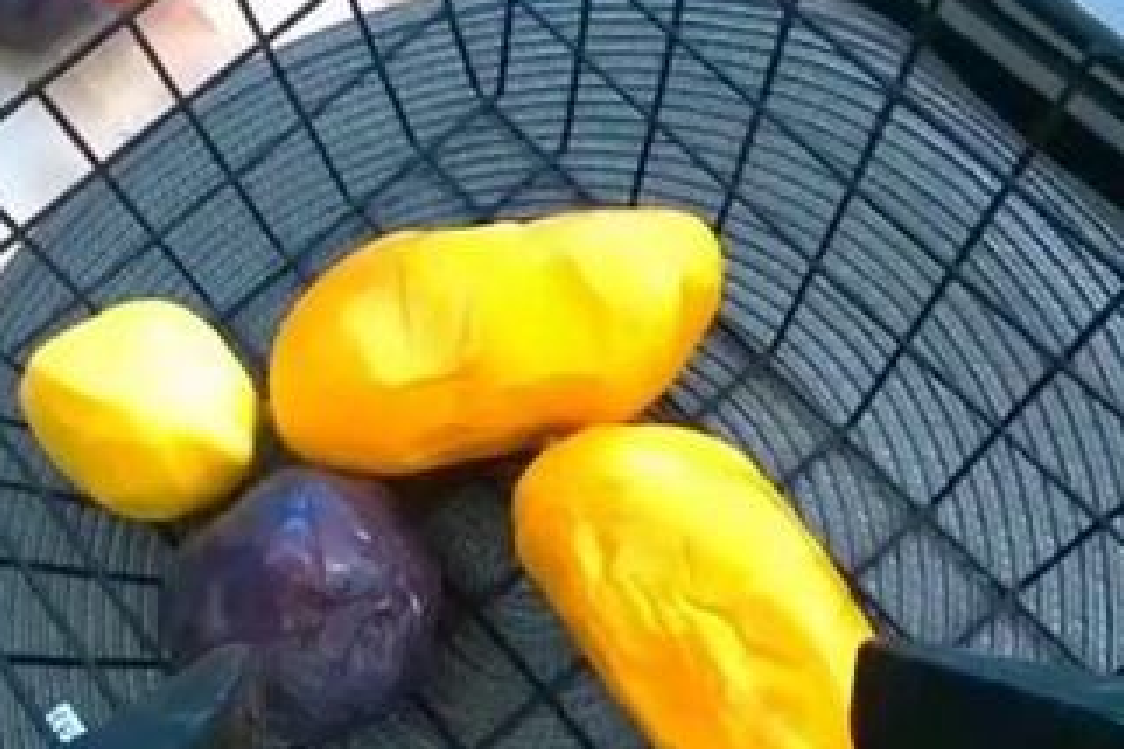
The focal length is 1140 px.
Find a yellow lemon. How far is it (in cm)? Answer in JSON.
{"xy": [141, 404], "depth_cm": 28.1}
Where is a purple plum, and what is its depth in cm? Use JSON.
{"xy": [316, 596], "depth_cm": 24.9}
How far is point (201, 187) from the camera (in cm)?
35.3
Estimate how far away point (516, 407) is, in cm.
26.5
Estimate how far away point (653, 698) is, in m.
0.236
